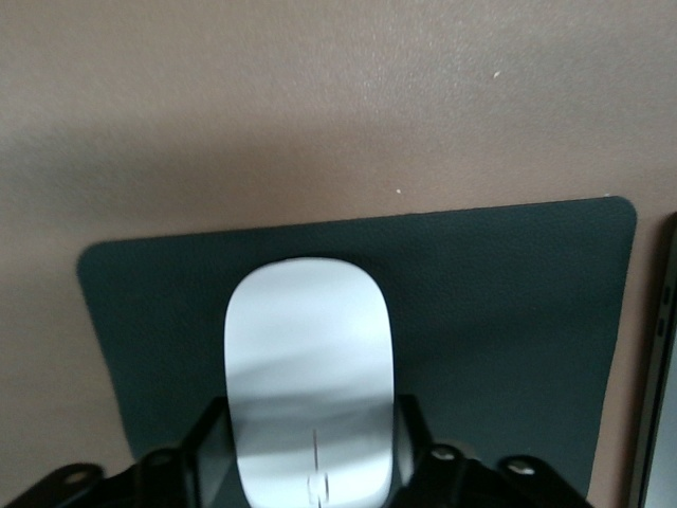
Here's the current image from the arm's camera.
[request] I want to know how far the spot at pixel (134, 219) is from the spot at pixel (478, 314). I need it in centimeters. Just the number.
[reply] 13.4
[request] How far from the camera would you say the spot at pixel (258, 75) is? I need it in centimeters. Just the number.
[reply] 12.9
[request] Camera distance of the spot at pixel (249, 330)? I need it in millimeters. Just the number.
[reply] 133
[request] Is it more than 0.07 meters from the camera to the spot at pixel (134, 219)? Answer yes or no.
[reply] yes
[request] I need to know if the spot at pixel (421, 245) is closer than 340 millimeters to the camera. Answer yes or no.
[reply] yes
